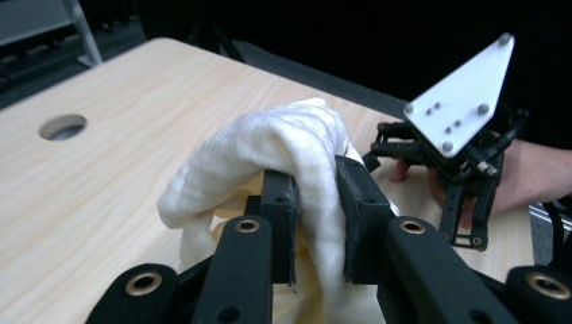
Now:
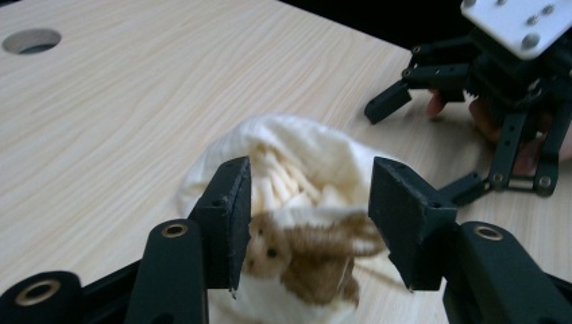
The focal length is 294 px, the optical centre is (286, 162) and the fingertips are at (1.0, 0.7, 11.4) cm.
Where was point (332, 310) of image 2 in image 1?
out of view
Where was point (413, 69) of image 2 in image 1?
[379, 143]
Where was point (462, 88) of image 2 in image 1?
[417, 159]
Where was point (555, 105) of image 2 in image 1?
[482, 180]
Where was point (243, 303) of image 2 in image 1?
out of view
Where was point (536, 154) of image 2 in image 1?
[471, 218]
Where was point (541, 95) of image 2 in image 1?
[470, 173]
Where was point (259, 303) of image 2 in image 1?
out of view
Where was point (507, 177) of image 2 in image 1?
[452, 236]
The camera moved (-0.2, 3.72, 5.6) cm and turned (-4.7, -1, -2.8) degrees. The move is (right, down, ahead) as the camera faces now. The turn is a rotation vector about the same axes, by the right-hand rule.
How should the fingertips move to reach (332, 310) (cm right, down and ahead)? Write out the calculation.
Same point in image 1: out of view, so can't triangulate
Depth ≈ 14.8 cm
Right of the camera = (x - centre x) * depth / focal length = (332 - 286) * 14.8 / 294 = 2.3 cm
Down from the camera = (y - centre y) * depth / focal length = (310 - 162) * 14.8 / 294 = 7.5 cm
From the fingertips = (right, down, depth) - fingertips = (2.3, 7.5, 14.8) - (1.0, 0.7, 11.4) = (1.3, 6.8, 3.4) cm
Between the fingers? no
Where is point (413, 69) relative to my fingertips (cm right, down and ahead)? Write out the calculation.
Same point in image 1: (379, 143)
Lens distortion: small
Corrected for the turn = (379, 143) rotated by (4.7, 1, 2.8) degrees = (387, 123)
Disparity in y = 123 - 69 = 54 px
Pixels from centre = 123 - 162 = -39 px
Depth = (focal length * move down - pixels from centre * move ahead) / disparity = (294 * 3.72 - (-39) * 5.6) / 54 = (1093.68 - (-218.4)) / 54 = 1312.08 / 54 = 24.3 cm
Right of the camera = (x - centre x) * depth / focal length = (413 - 286) * 24.3 / 294 = 10.5 cm
Down from the camera = (y - centre y) * depth / focal length = (69 - 162) * 24.3 / 294 = -7.7 cm
From the fingertips = (right, down, depth) - fingertips = (10.5, -7.7, 24.3) - (1.0, 0.7, 11.4) = (9.5, -8.4, 12.9) cm
Between the fingers? no
